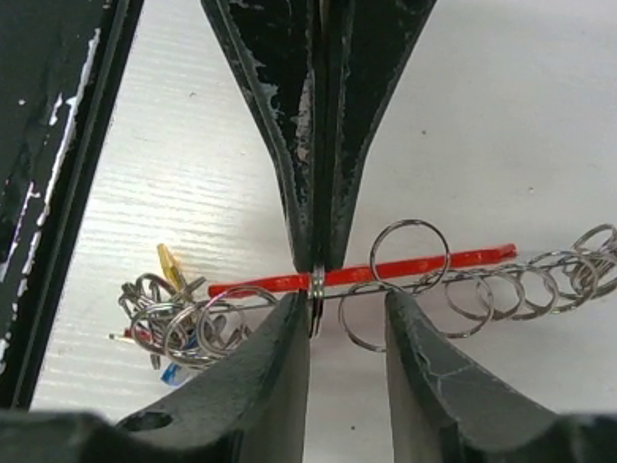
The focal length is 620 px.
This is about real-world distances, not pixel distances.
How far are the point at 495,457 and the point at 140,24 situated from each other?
0.289 metres

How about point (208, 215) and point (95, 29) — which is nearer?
point (208, 215)

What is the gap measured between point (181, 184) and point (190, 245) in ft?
0.092

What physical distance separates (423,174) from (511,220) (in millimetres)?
44

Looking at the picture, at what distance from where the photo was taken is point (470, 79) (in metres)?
0.287

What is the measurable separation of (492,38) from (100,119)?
0.612 ft

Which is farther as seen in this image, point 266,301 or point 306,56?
point 266,301

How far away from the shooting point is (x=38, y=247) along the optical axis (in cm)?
26.1

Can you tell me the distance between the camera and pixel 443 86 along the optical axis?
0.286m

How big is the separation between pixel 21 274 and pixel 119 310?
0.042 metres

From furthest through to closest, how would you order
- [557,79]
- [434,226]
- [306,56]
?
[557,79]
[434,226]
[306,56]

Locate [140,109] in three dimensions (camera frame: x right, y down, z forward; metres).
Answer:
(-0.074, -0.054, 0.280)

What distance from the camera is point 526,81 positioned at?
28.7 centimetres

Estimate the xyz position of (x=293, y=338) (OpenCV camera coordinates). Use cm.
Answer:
(-0.3, 1.9, 11.0)

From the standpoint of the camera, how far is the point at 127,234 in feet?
0.866

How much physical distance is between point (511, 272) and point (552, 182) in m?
0.049

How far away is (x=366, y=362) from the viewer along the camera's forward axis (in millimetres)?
250

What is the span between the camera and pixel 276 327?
0.115 m

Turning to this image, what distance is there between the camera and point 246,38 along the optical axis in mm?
105

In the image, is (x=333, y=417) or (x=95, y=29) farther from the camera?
(x=95, y=29)

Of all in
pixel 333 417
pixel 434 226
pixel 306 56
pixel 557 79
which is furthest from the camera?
pixel 557 79

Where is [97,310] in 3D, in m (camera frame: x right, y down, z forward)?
(-0.085, 0.032, 0.255)

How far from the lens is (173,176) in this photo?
0.272 metres
